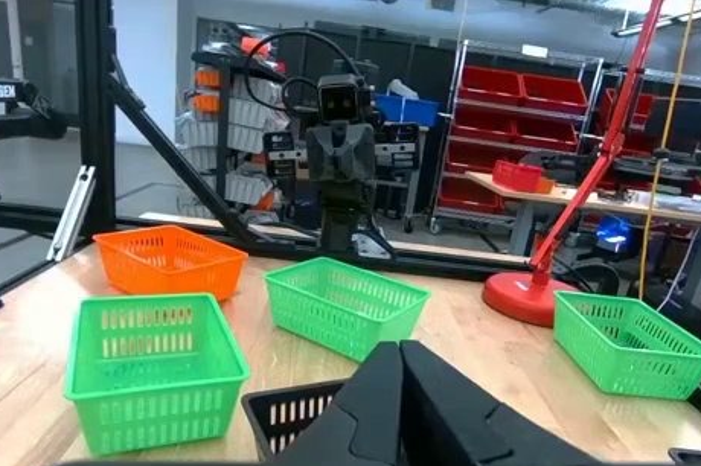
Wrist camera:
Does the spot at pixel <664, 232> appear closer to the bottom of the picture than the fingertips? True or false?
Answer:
false
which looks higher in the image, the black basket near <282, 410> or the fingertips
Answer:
the fingertips
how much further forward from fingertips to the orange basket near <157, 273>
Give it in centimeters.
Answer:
36.7 centimeters
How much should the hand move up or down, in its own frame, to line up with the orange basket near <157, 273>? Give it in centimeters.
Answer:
down: 11.6 centimeters
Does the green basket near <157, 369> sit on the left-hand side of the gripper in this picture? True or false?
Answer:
true
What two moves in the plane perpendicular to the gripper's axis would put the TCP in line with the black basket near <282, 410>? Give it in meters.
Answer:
left: 0.054 meters, then down: 0.140 meters
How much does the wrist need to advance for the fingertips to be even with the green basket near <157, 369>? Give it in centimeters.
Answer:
26.7 centimeters
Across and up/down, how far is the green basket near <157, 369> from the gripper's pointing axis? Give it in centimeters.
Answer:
left: 17.3 centimeters, then down: 16.6 centimeters
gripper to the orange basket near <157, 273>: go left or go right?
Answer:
left
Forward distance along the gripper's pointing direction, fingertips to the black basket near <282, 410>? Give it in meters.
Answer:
0.175 meters
